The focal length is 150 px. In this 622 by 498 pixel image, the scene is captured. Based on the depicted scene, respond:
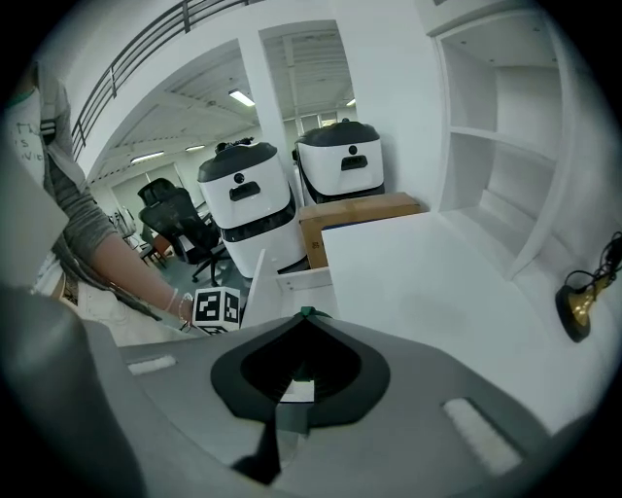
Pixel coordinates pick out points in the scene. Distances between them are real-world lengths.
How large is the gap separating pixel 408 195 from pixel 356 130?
0.468 m

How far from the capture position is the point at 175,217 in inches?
37.67

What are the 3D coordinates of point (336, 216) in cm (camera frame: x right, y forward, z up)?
(13.3, 66.4, 13.3)

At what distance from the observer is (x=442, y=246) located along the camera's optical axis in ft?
0.883

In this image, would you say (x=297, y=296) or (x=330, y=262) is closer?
(x=330, y=262)

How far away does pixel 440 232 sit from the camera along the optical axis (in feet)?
0.991

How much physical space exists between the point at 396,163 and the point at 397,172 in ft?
0.198

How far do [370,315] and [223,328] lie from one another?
23.6 cm

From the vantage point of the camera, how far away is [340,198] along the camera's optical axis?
88.3 centimetres

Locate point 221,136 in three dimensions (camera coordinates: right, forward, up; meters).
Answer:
(-3.051, 4.021, 3.816)

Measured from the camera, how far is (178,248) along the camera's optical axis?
110.7 cm

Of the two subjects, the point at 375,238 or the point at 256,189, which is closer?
the point at 375,238

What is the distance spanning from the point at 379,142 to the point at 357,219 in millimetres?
564

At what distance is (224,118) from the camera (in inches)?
120.98

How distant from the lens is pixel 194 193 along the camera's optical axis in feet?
12.972

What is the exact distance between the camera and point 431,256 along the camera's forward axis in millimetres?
258

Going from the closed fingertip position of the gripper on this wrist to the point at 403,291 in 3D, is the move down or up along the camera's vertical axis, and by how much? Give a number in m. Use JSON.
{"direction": "down", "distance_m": 0.026}

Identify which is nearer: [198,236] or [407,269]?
[407,269]

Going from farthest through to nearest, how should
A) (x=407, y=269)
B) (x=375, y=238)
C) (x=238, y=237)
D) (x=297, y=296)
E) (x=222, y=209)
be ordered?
(x=238, y=237)
(x=222, y=209)
(x=297, y=296)
(x=375, y=238)
(x=407, y=269)

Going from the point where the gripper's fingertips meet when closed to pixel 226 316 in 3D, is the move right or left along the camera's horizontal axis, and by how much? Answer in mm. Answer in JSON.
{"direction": "left", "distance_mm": 127}

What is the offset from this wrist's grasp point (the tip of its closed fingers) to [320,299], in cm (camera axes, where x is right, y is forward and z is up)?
(4.7, 35.7, -12.4)

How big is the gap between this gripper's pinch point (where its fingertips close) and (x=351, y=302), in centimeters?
15.0

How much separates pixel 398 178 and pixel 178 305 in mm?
1217

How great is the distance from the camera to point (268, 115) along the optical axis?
44.50 inches

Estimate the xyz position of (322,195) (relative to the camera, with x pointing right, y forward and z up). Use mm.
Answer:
(90, 895, 309)

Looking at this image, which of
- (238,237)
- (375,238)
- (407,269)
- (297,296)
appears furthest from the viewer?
(238,237)

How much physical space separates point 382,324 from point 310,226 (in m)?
0.553
